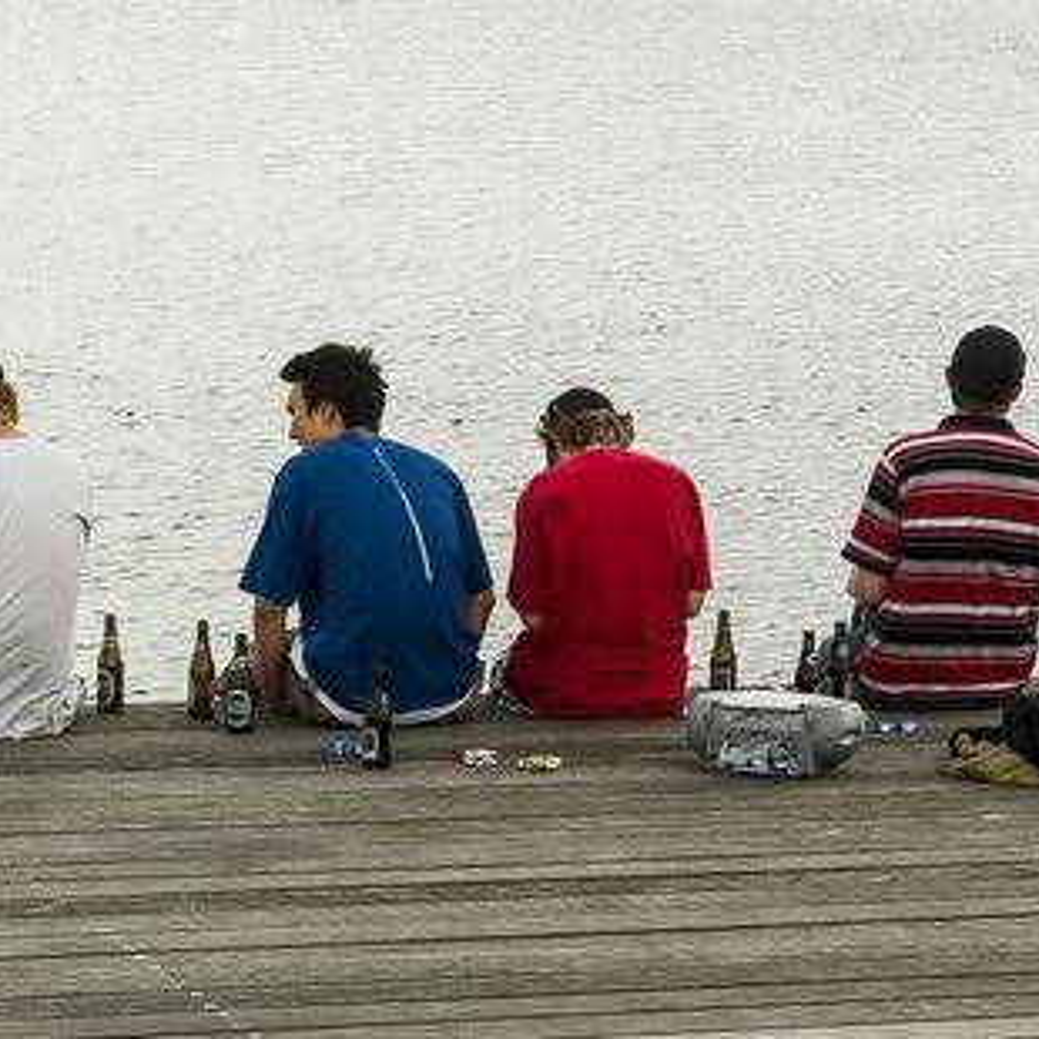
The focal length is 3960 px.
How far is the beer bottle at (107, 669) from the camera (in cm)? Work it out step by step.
Edges: (109, 613), (109, 713)
Physical span ≈ 26.0 cm
Span in pixels = 713 - 613 = 100 px
Distance from the camera = focal length · physical span / span in pixels = 3960 · 26.0 / 100 = 1029.6 cm
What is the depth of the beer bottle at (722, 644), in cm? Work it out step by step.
Edges: (725, 609), (721, 690)
Physical span ≈ 22.4 cm
Span in pixels = √((725 - 721)² + (690 - 609)²) = 81 px
Distance from the camera = focal length · physical span / span in pixels = 3960 · 22.4 / 81 = 1095.1 cm
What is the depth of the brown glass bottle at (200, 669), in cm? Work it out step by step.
Edges: (204, 619), (200, 720)
Physical span ≈ 26.1 cm
Span in pixels = √((204 - 200)² + (720 - 619)²) = 101 px
Distance from the camera = focal length · physical span / span in pixels = 3960 · 26.1 / 101 = 1023.3 cm
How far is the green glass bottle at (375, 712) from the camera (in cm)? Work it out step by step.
Edges: (377, 667), (377, 769)
Physical span ≈ 24.6 cm
Span in pixels = 769 - 667 = 102 px
Distance from the camera = focal length · physical span / span in pixels = 3960 · 24.6 / 102 = 955.1 cm
